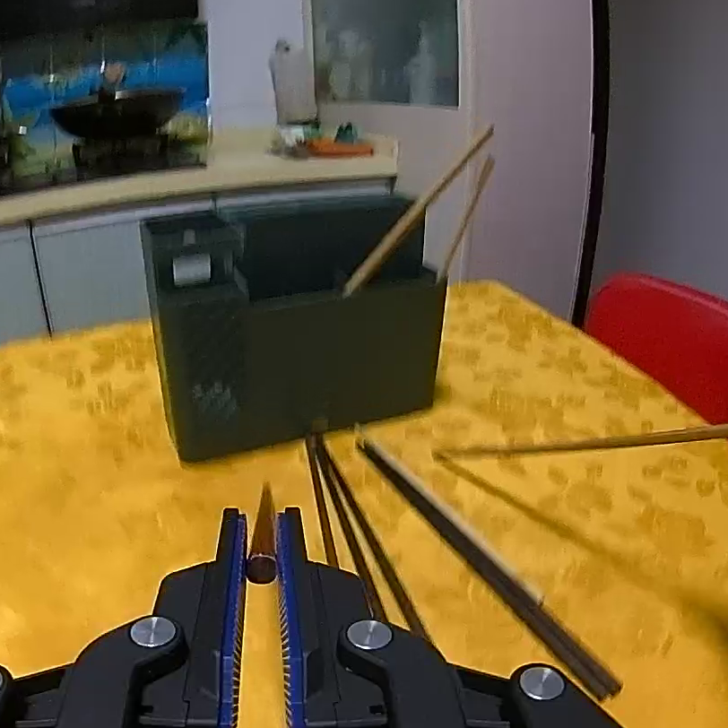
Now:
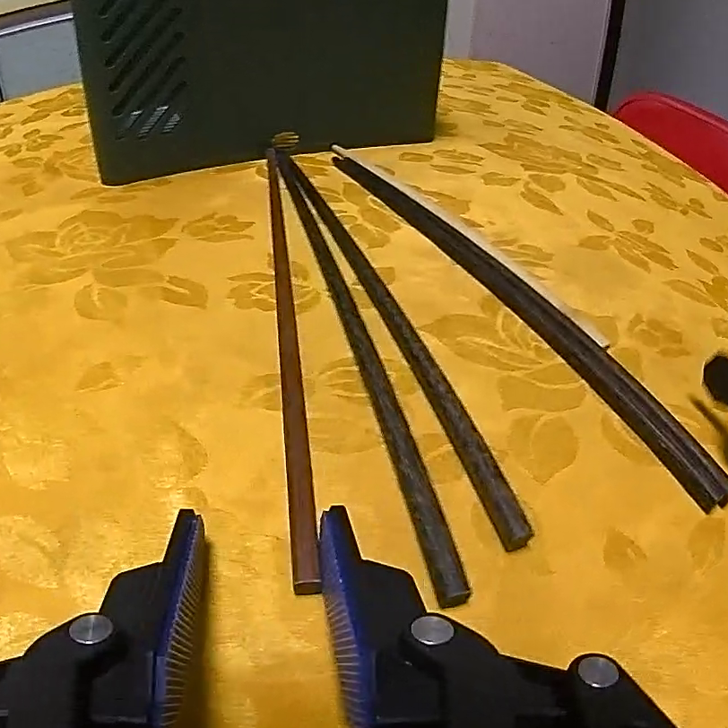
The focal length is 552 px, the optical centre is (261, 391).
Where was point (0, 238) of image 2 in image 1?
[110, 513]
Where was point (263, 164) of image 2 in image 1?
[303, 450]
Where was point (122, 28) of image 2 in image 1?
[201, 353]
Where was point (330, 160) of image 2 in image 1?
[354, 445]
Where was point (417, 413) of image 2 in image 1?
hidden
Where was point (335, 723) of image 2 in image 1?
out of view
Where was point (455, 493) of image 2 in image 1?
hidden
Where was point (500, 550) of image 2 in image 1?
out of view
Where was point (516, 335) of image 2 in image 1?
[481, 599]
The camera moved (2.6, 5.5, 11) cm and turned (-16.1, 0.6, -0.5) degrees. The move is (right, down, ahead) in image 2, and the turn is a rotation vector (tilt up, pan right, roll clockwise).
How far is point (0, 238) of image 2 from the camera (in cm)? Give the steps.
Same point in image 1: (110, 513)
Lens distortion: too large to triangulate
Depth ≈ 24.2 cm
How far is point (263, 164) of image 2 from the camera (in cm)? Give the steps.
Same point in image 1: (303, 450)
Lens distortion: too large to triangulate
Depth ≈ 28.5 cm
